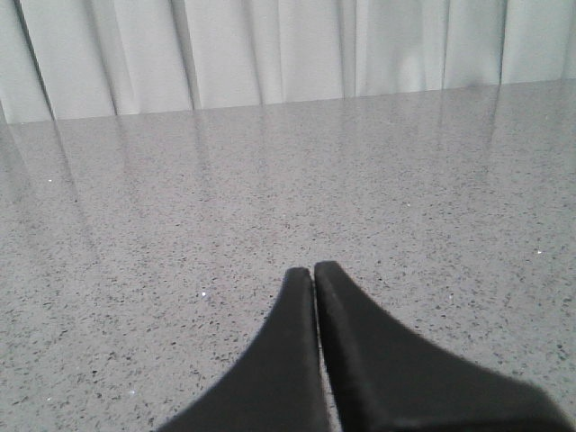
Prompt: Distance, the spot at pixel (508, 47) to the spot at pixel (375, 177) (centimeters)? Roughly is fine. Use a full sentence.
Response: A string stretched from the spot at pixel (508, 47) to the spot at pixel (375, 177) would measure 43 cm.

Prompt: Distance, the spot at pixel (238, 185) to the spot at pixel (462, 224) (centimeters)? Roughly is fine. Use a full sentence.
Response: A string stretched from the spot at pixel (238, 185) to the spot at pixel (462, 224) would measure 20 cm.

Prompt: Distance, the spot at pixel (40, 387) to the spot at pixel (249, 331) (centimeters)? Roughly is fine. Use a full sentence.
Response: A string stretched from the spot at pixel (40, 387) to the spot at pixel (249, 331) would measure 11 cm.

Prompt: What's the camera's distance to the spot at pixel (462, 224) (centimeters)? Roughly is fine. Use a full sentence.
Response: The camera is separated from the spot at pixel (462, 224) by 33 cm.

Prompt: Let me know the depth of the spot at pixel (238, 185). Measure in centimeters. Roughly is fine. Use a full sentence.
Response: The distance from the camera to the spot at pixel (238, 185) is 43 cm.

Prompt: What's the depth to the spot at pixel (40, 387) (centimeters)? Roughly is fine. Use a full sentence.
Response: The spot at pixel (40, 387) lies at roughly 22 cm from the camera.

